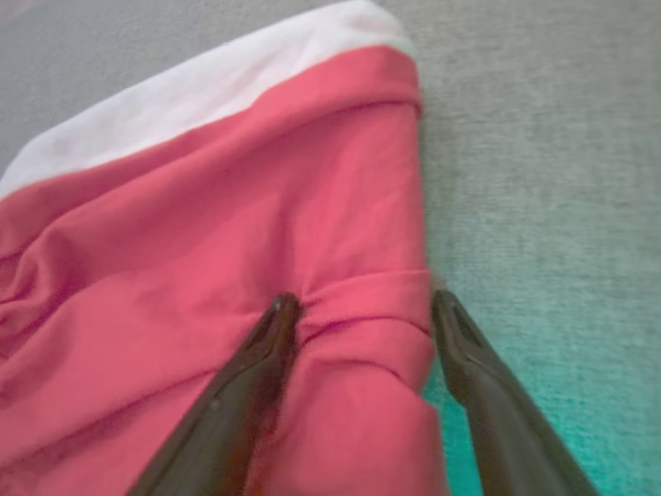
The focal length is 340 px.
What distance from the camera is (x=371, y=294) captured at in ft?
0.281

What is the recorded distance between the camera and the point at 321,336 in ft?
0.292

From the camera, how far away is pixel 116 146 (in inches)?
4.46

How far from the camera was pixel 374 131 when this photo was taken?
0.093 meters

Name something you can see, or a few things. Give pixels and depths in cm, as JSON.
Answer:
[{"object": "garment", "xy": [193, 275], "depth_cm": 10.8}]

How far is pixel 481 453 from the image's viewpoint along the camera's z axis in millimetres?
63

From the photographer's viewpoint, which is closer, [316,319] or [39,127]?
[316,319]

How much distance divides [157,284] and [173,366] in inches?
1.08

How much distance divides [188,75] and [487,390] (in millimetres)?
119

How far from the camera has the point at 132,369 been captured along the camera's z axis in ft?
0.336

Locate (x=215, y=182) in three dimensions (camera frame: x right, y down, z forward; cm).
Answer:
(-3.3, -1.9, 10.3)

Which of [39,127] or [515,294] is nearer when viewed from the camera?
[515,294]

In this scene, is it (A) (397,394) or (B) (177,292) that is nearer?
(A) (397,394)

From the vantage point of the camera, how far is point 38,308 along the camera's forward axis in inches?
4.62

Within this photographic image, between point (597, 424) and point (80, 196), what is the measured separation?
0.162m

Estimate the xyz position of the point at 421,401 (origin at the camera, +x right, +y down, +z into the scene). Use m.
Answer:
(0.021, 0.036, 0.076)

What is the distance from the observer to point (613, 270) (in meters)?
0.083

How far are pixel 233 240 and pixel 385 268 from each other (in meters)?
0.047
